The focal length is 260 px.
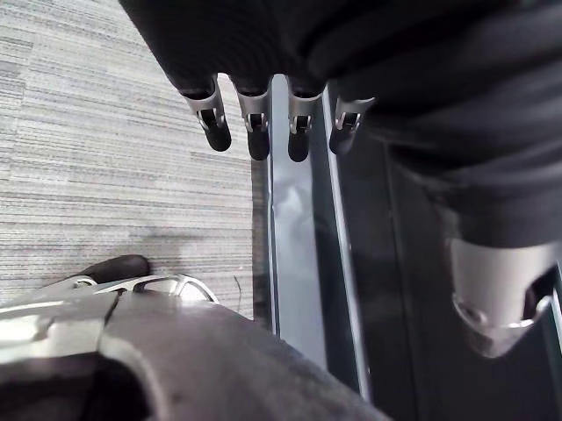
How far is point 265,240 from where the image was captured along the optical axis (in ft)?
1.661

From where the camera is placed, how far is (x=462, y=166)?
0.224 feet

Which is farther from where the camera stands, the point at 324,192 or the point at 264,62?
the point at 324,192

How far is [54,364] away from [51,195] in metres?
0.477

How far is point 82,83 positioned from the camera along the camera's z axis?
20.64 inches

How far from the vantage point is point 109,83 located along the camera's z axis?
0.545 metres

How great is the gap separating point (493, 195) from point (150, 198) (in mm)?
573

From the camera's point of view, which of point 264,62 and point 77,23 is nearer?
point 264,62

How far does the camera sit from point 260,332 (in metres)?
0.108

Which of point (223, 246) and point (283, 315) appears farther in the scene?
point (223, 246)

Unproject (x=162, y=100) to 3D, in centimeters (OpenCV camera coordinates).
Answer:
(-27.6, -26.0, 58.4)

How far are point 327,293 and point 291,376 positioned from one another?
18.12 inches

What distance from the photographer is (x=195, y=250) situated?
0.554 m

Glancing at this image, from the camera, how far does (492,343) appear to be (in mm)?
107

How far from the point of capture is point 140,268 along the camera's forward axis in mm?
497

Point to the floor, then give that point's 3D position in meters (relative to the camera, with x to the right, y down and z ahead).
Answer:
[104, 132], at (-0.360, -0.171, 0.524)

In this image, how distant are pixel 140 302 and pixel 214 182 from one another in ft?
1.483

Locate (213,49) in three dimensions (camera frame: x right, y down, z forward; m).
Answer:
(-0.021, -0.047, 0.075)
